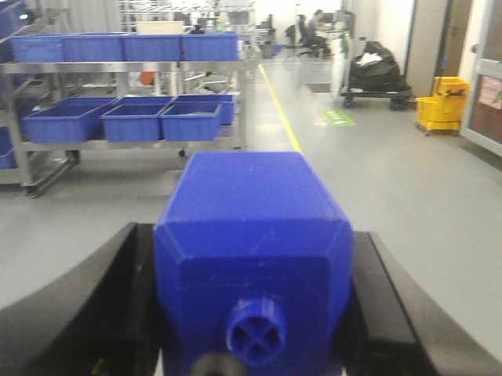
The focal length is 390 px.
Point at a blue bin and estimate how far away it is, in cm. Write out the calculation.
Pixel: (128, 123)
Edges: (103, 124), (159, 122)
Size in pixels = √((159 − 103)² + (124 − 122)²) = 56 px
True size ≈ 34.7 cm
Depth = focal length × true size / size in pixels = 390 × 34.7 / 56 = 241.7 cm
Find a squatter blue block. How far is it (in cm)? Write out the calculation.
Pixel: (253, 238)
Edges: (156, 263), (350, 263)
Size in pixels = 350 − 156 = 194 px
True size ≈ 4.2 cm
Depth = focal length × true size / size in pixels = 390 × 4.2 / 194 = 8.4 cm
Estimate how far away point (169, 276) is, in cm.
8.0
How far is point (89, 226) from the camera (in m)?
2.272
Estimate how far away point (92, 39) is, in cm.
236.3
